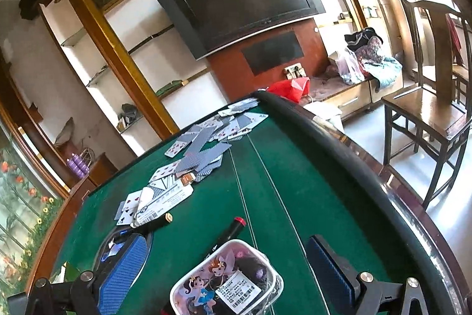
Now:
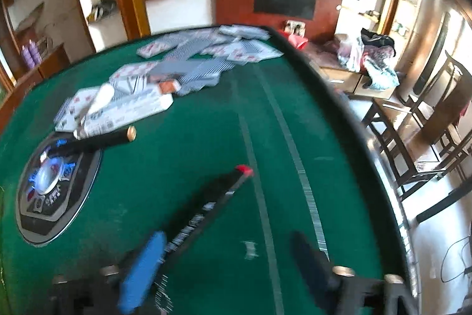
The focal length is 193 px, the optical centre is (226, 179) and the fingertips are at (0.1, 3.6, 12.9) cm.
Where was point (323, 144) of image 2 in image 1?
[304, 178]
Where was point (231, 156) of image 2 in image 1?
[233, 214]
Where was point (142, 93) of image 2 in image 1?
[171, 188]
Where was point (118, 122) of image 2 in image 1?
[159, 212]
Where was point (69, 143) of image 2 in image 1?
[128, 232]
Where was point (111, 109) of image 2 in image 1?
[152, 204]
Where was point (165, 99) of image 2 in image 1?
[187, 188]
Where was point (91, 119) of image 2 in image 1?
[140, 213]
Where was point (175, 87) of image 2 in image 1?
[193, 177]
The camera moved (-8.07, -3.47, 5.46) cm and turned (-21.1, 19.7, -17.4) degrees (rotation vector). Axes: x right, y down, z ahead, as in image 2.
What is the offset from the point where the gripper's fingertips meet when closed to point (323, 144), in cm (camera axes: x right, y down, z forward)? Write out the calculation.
In image 1: (304, 178)
Lens distortion: too large to triangulate
Depth by eye ≈ 19.2 cm
Right of the camera ≈ 10.9 cm
Down from the camera ≈ -3.8 cm
Offset = (right, down, depth) - fingertips = (10.9, -3.8, 19.2) - (0.1, 3.6, 12.9) = (10.8, -7.4, 6.3) cm
Between the fingers? no
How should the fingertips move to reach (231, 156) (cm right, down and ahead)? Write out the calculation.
In image 1: (233, 214)
Lens distortion: small
With the camera's turn undone = (233, 214) rotated by (21.1, -19.7, 17.4) degrees = (165, 132)
Shift in x = 165 - 231 = -66 px
Pixels from centre = 165 - 226 = -61 px
Depth = (focal length · move right - pixels from centre · move ahead) / shift = (193 · (-8.07) - (-61) · 5.46) / (-66) = (-1557.51 - (-333.06)) / (-66) = -1224.45 / (-66) = 18.6 cm
Right of the camera = (x - centre x) · depth / focal length = (231 - 226) · 18.6 / 193 = 0.5 cm
Down from the camera = (y - centre y) · depth / focal length = (156 - 179) · 18.6 / 193 = -2.2 cm
Offset = (right, down, depth) - fingertips = (0.5, -2.2, 18.6) - (0.1, 3.6, 12.9) = (0.4, -5.8, 5.7) cm
Between the fingers? no
